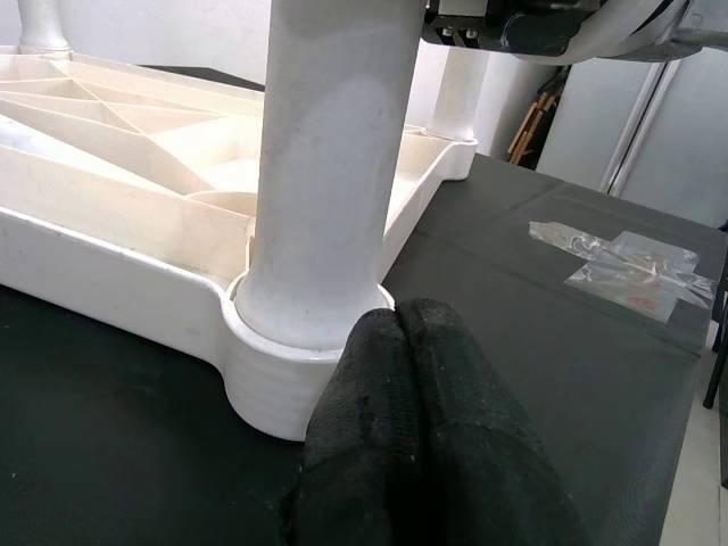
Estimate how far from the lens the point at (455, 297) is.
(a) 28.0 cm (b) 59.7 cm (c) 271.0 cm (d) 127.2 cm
(a)

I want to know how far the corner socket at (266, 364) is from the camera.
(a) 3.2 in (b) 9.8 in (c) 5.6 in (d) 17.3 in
(c)

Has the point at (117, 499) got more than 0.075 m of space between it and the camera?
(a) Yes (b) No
(a)

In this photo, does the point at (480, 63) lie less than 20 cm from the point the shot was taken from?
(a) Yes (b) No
(b)

